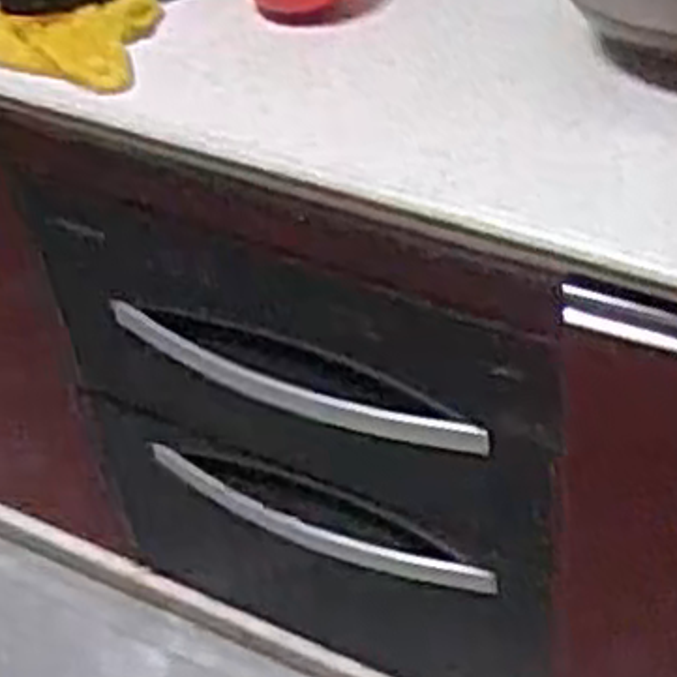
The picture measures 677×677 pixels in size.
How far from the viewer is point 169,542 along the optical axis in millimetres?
1678

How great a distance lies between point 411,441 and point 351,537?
170 mm

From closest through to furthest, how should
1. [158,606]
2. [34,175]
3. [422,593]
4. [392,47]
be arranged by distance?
[392,47], [34,175], [422,593], [158,606]

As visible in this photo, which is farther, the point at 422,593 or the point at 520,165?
the point at 422,593

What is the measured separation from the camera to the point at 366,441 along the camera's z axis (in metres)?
1.291

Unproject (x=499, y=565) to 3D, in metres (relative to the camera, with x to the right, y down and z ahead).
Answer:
(0.155, 0.219, 1.334)

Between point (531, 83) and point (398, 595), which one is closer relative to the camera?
point (531, 83)

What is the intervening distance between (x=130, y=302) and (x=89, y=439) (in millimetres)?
310

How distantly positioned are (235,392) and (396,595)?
354mm

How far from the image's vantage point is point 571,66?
1138 millimetres

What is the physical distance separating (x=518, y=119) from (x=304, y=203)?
7.30 inches

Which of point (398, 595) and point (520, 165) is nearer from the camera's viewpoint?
point (520, 165)

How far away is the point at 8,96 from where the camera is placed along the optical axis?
48.69 inches

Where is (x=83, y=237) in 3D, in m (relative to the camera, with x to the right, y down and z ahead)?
(-0.239, -0.095, 1.359)

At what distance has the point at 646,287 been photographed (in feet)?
3.226

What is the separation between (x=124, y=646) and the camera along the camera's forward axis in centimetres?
172.6

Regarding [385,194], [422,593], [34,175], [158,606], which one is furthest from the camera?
[158,606]

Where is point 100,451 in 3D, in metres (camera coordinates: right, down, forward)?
(-0.270, 0.129, 1.641)

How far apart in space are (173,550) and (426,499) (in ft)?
1.569

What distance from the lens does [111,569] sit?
5.788ft

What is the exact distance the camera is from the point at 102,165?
1254 mm

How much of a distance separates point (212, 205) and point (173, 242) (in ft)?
0.296

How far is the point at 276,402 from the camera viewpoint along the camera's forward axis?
1312 millimetres
